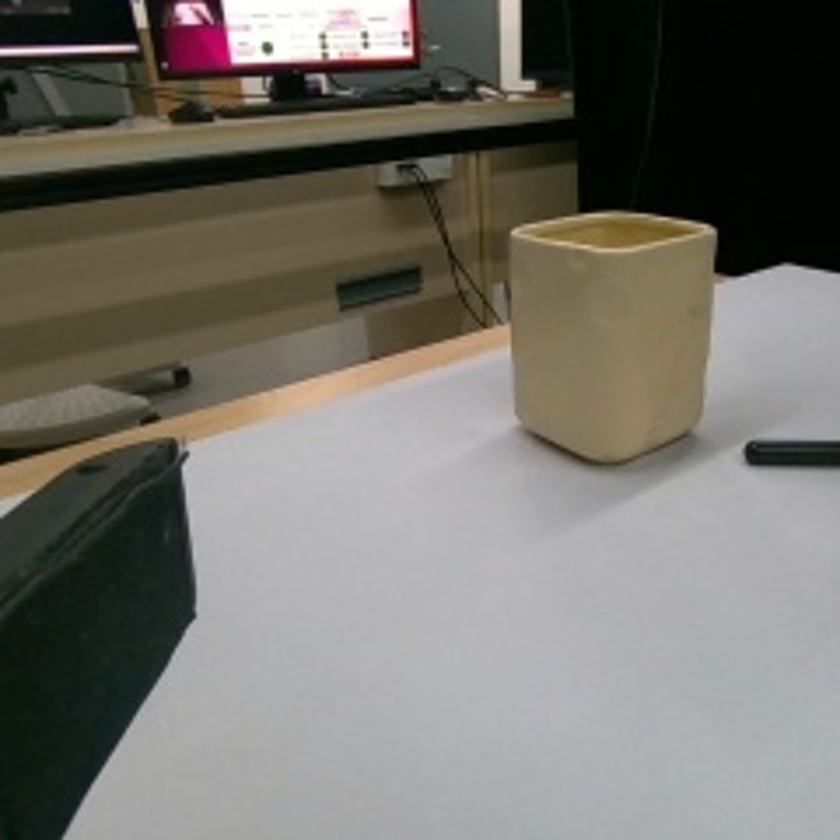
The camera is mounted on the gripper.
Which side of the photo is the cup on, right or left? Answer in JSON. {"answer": "right"}
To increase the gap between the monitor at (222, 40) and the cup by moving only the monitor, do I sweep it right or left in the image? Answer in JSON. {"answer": "left"}
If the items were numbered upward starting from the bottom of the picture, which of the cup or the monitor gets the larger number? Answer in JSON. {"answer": "the monitor"}
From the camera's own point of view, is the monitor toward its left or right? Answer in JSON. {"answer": "left"}
